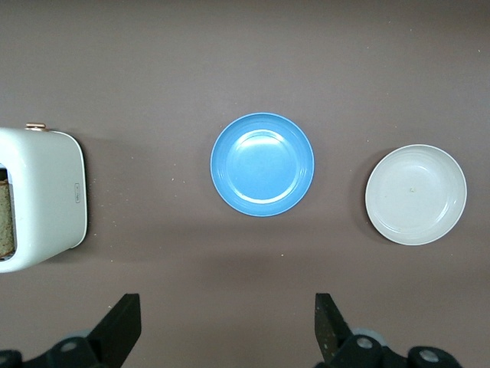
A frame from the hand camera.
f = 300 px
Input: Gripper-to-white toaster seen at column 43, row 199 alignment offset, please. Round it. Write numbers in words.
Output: thirty-one centimetres to the left / two centimetres up
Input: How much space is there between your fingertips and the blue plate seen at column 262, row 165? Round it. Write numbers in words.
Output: forty-four centimetres
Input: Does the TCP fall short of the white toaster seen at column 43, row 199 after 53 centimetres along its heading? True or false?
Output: false
